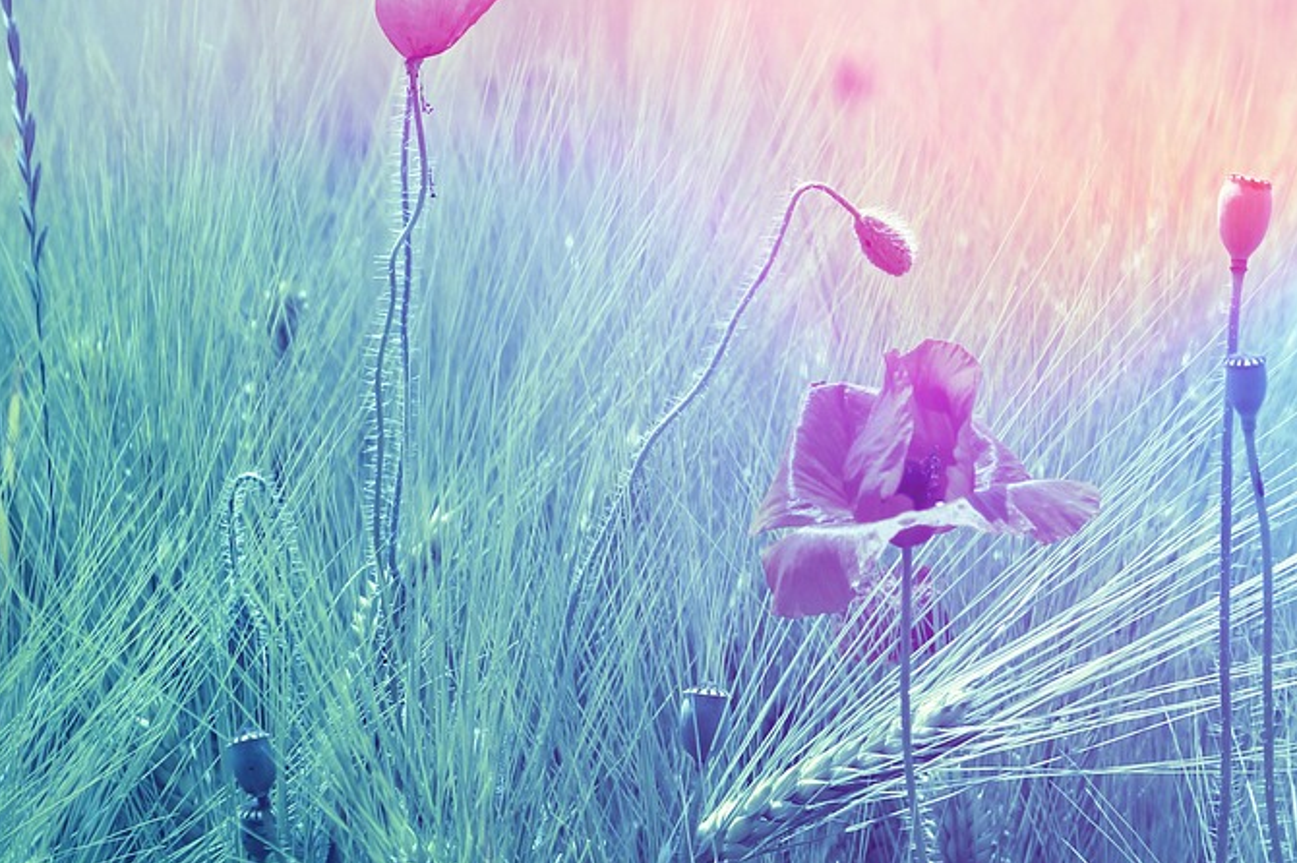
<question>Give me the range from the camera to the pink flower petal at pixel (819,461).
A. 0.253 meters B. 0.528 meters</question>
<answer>B</answer>
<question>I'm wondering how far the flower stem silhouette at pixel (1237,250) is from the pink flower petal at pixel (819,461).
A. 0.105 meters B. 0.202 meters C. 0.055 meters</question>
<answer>A</answer>
